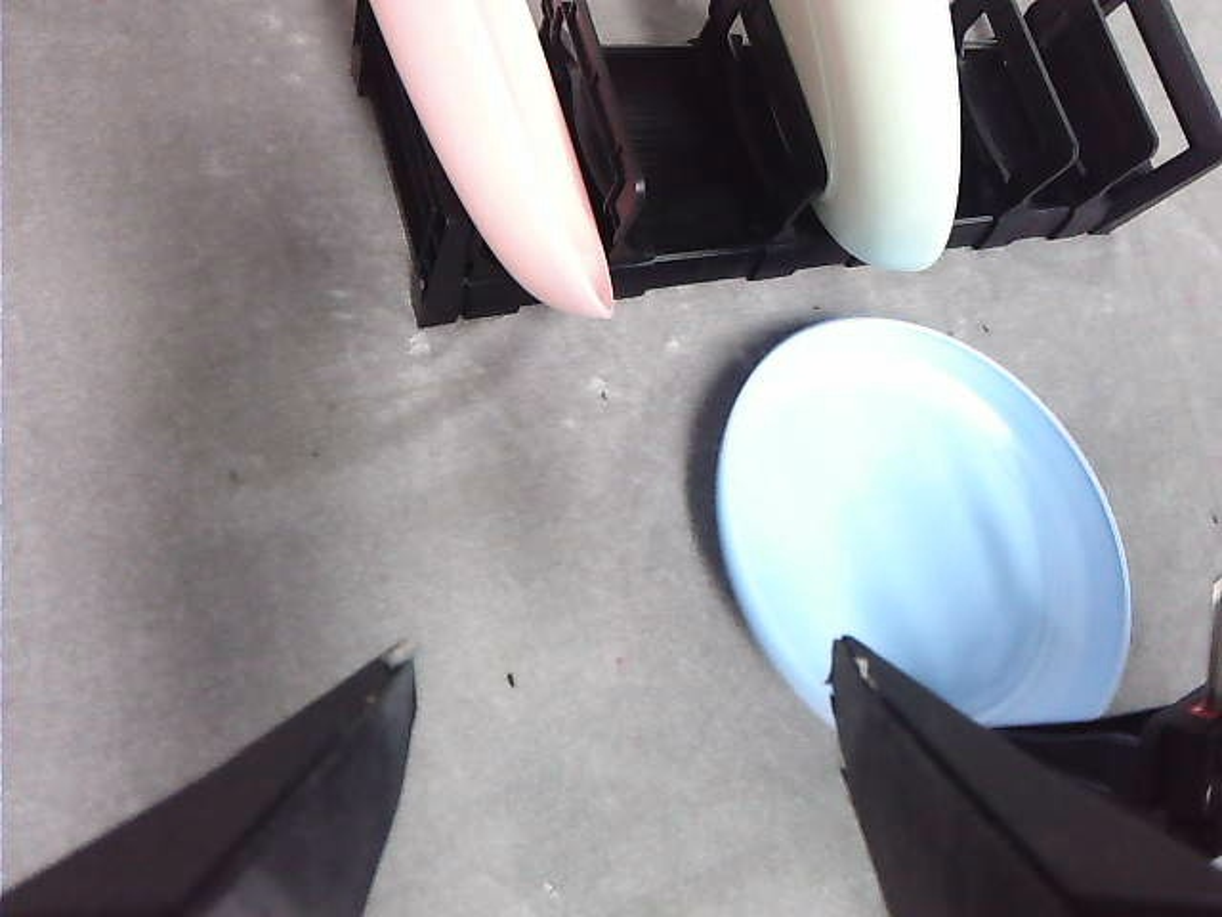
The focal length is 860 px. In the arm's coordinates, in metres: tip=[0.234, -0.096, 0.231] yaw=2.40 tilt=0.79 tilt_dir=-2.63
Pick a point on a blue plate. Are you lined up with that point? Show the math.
Blue plate: pixel (909, 507)
Going straight down, the gripper lands at: (453, 754)
Error right in the image: about 0.203 m
Error up in the image: about 0.111 m
Image right, in the arm's axes = (cos(yaw), sin(yaw)) = (cos(2.40), sin(2.40)) = (-0.737, 0.675)
Image up, in the arm's axes = (-sin(yaw), cos(yaw)) = (-0.675, -0.737)
Move = error right * image right + error up * image up = 0.203 * (-0.737, 0.675) + 0.111 * (-0.675, -0.737) = (-0.225, 0.055) m
Goal = tip + move = (0.234, -0.096) + (-0.225, 0.055) = (0.009, -0.041) m
Distance to move = sqrt((-0.225)^2 + 0.055^2) = 0.232 m
Lined up (within 0.02 m)? 0.232 >= 0.02, so no
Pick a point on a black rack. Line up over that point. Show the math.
Black rack: pixel (694, 134)
Going straight down, the gripper lands at: (453, 754)
Error right in the image: about 0.091 m
Error up in the image: about 0.278 m
Image right, in the arm's axes = (cos(yaw), sin(yaw)) = (cos(2.40), sin(2.40)) = (-0.737, 0.675)
Image up, in the arm's axes = (-sin(yaw), cos(yaw)) = (-0.675, -0.737)
Move = error right * image right + error up * image up = 0.091 * (-0.737, 0.675) + 0.278 * (-0.675, -0.737) = (-0.255, -0.143) m
Goal = tip + move = (0.234, -0.096) + (-0.255, -0.143) = (-0.021, -0.239) m
Distance to move = sqrt((-0.255)^2 + (-0.143)^2) = 0.292 m
Lined up to begin with (within 0.02 m)? 0.292 >= 0.02, so no
